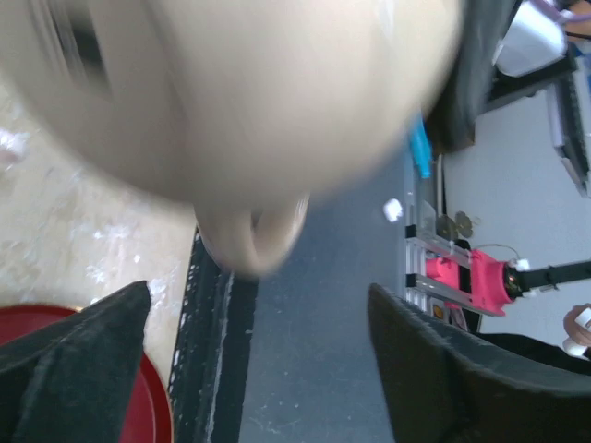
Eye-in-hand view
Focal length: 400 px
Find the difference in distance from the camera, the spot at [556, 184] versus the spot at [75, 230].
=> Approximately 1.88 metres.
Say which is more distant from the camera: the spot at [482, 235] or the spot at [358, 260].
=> It's the spot at [482, 235].
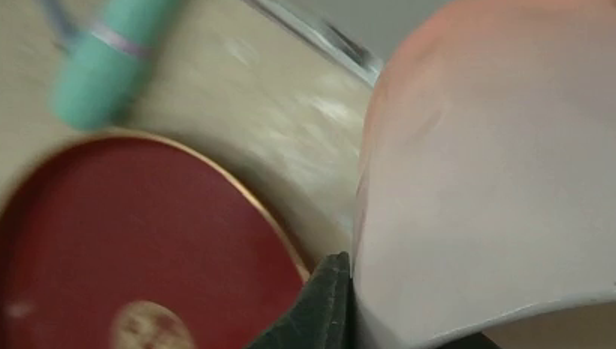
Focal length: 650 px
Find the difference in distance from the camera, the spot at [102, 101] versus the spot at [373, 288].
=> Approximately 0.31 metres.
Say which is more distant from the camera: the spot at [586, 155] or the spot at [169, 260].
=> It's the spot at [169, 260].
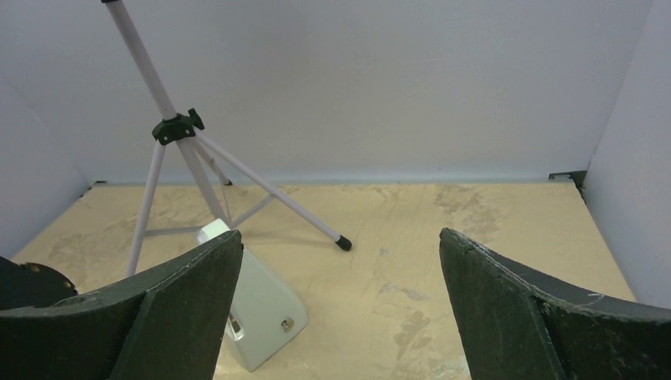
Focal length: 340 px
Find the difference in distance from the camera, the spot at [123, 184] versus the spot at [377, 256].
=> Approximately 0.30 metres.
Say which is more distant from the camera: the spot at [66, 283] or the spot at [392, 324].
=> It's the spot at [392, 324].
